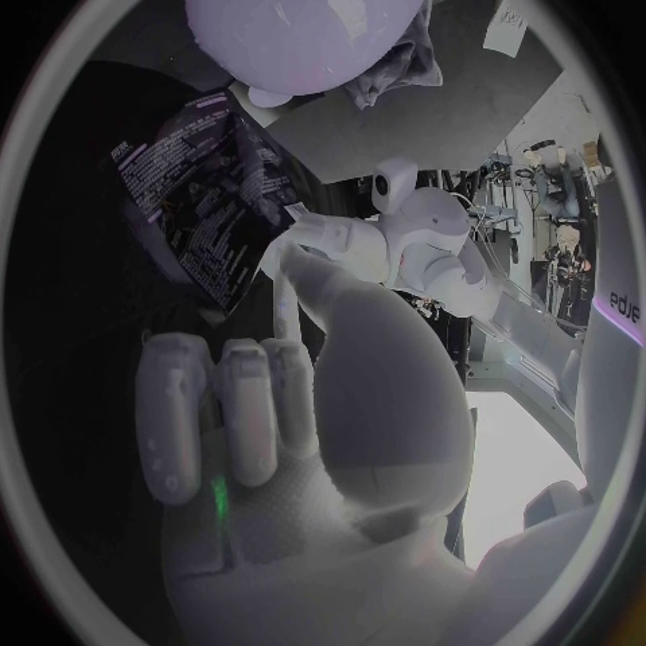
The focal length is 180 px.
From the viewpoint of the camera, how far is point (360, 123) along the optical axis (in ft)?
1.028

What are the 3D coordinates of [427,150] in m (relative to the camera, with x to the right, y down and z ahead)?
(0.310, -0.396, 0.373)

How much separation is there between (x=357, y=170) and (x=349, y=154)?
109 millimetres

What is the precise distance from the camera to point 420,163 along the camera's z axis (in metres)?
0.449

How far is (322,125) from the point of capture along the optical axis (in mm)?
322

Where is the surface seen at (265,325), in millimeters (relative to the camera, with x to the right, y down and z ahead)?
(-263, 9, 876)

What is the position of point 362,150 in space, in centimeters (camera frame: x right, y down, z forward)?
(12.5, -39.5, 41.9)

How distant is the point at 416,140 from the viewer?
345 millimetres

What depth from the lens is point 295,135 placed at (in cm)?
34.5

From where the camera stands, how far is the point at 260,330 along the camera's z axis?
0.837 meters

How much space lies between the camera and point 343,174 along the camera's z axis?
56.8 centimetres

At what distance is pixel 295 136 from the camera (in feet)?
1.151

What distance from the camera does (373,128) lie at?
32.8 centimetres
